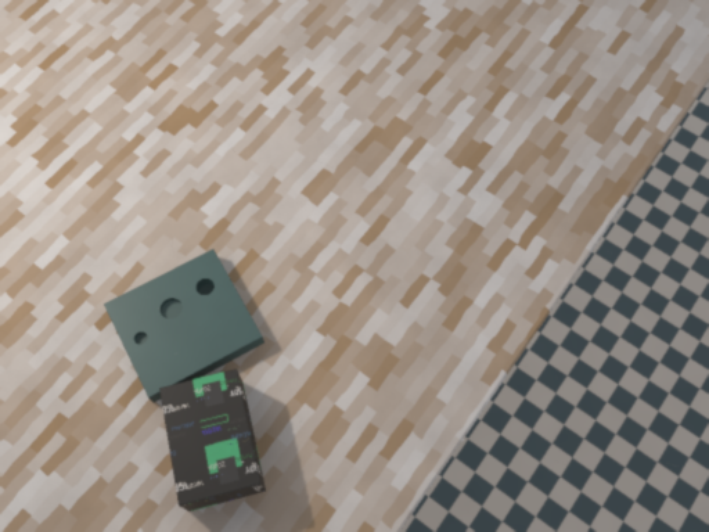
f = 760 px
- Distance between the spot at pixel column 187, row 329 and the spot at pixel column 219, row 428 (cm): 10.3
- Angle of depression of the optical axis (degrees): 66
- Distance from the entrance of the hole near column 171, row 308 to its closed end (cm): 0.6
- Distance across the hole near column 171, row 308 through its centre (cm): 2.0
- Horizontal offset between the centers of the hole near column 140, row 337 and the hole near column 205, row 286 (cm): 7.1
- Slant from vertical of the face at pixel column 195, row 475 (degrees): 90
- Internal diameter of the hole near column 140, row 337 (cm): 1.2
